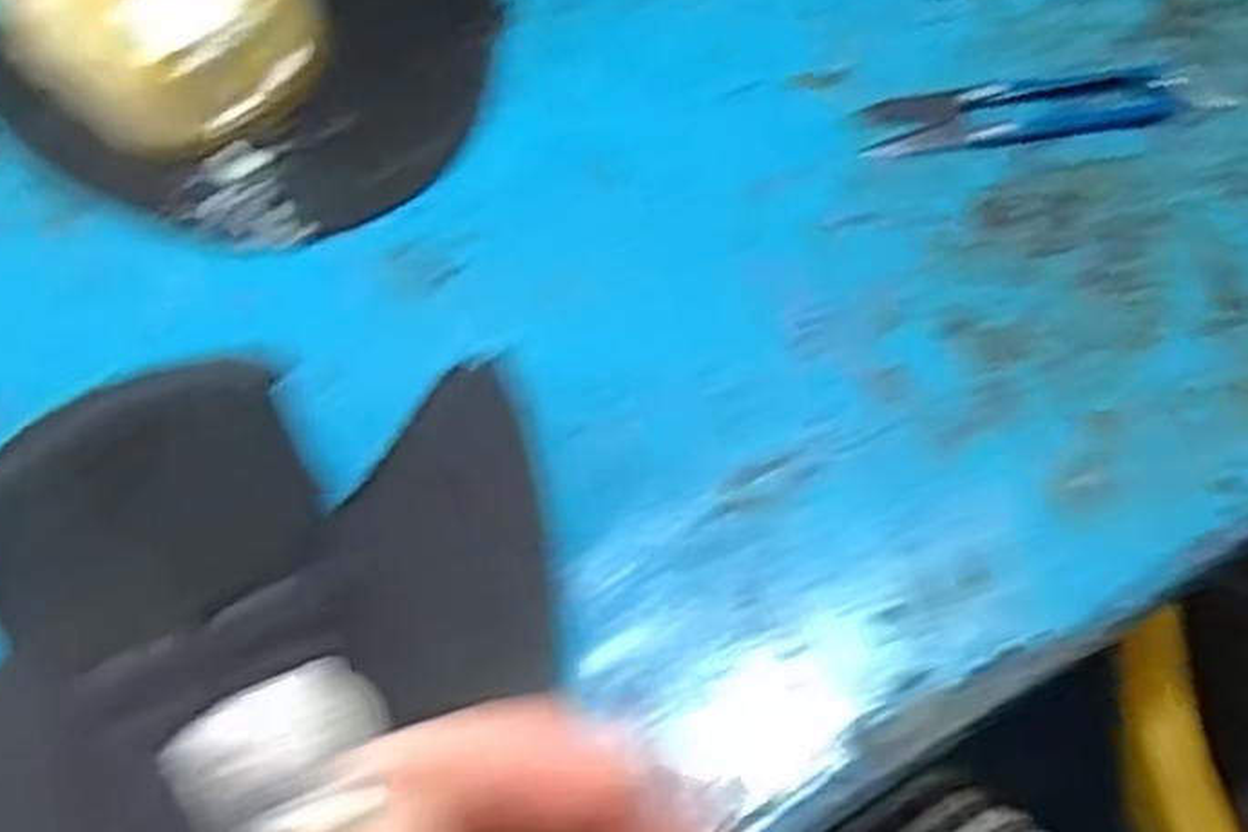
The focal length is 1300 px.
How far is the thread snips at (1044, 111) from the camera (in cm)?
44.6
